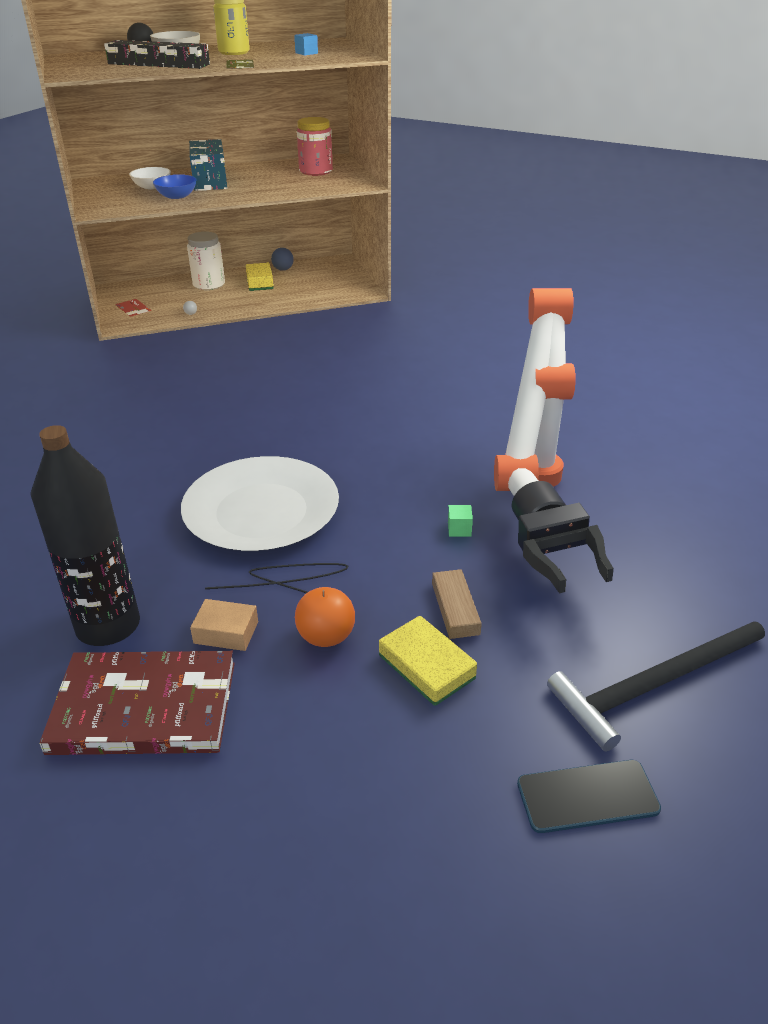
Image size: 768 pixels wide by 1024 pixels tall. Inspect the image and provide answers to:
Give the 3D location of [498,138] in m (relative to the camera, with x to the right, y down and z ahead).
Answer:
(0.437, -1.424, 3.216)

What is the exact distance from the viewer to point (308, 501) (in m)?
1.38

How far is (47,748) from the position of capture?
98.9 cm

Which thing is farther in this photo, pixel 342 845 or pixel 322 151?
pixel 322 151

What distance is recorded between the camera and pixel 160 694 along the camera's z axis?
1039mm

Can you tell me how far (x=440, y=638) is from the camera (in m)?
1.10

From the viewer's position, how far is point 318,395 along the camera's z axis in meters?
1.67

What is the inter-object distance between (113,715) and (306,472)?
55.2cm

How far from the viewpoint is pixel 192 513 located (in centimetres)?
133.7

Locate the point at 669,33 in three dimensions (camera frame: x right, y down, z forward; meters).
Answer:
(0.978, -1.640, 2.891)

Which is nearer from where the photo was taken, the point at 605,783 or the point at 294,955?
the point at 294,955

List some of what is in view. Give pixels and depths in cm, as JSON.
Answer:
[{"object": "phone", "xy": [587, 796], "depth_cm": 94.0}, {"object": "hammer", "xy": [643, 682], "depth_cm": 105.0}]

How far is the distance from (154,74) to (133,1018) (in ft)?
5.12

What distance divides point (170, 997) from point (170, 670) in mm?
387

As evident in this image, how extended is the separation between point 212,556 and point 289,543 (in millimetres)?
121

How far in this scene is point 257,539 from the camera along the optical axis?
1304 millimetres

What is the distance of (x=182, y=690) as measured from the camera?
104.4cm

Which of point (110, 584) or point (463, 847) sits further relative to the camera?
point (110, 584)
